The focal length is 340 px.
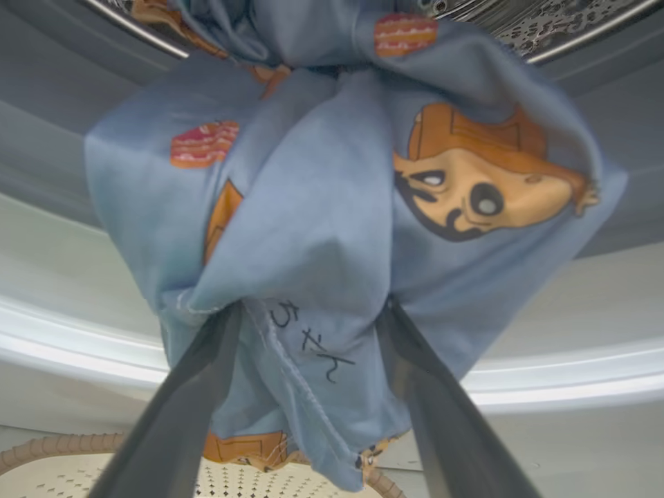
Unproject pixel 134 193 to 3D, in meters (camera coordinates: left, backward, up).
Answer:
(0.049, -0.079, 0.014)

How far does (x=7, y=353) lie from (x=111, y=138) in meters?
0.100

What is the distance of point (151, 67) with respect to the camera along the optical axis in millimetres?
109

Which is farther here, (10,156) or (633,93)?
(633,93)

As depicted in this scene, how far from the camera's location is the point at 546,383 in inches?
5.70

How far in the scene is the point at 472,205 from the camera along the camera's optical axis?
0.291ft

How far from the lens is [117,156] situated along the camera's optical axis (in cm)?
7.4

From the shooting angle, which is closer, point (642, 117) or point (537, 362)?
point (642, 117)

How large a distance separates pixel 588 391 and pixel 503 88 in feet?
0.414

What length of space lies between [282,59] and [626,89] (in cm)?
11.7

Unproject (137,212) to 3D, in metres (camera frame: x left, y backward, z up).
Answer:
(0.049, -0.081, 0.009)

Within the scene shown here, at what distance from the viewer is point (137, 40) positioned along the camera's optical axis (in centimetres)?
11.2

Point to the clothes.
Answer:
(328, 208)

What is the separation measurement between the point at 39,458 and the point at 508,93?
0.890 feet

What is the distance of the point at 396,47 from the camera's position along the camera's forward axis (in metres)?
0.106

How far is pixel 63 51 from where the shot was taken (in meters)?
0.084

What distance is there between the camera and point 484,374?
0.146 meters

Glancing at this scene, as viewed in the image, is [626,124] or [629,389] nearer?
[626,124]
